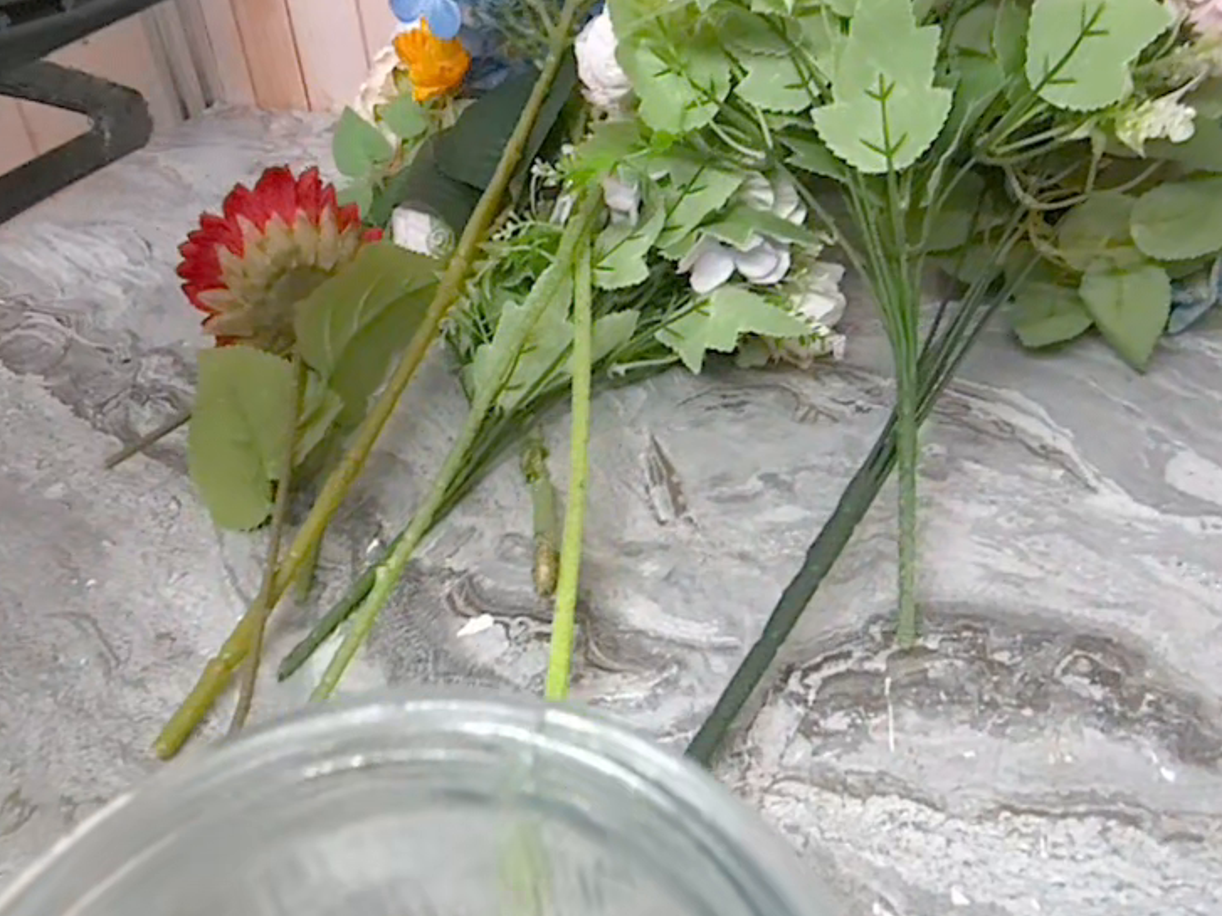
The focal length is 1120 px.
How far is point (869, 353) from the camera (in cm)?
47.3
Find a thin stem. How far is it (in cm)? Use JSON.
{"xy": [254, 624], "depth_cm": 38.1}
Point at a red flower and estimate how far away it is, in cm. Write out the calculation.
Pixel: (276, 239)
Edge pixels: (207, 327), (327, 183)
Span in the image = √((327 - 207)² + (327 - 183)²) = 187 px
True span ≈ 7.9 cm
Distance from the camera = focal length × true span / span in the image = 1120 × 7.9 / 187 = 47.3 cm
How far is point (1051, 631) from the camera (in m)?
0.343
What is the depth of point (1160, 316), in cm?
41.9
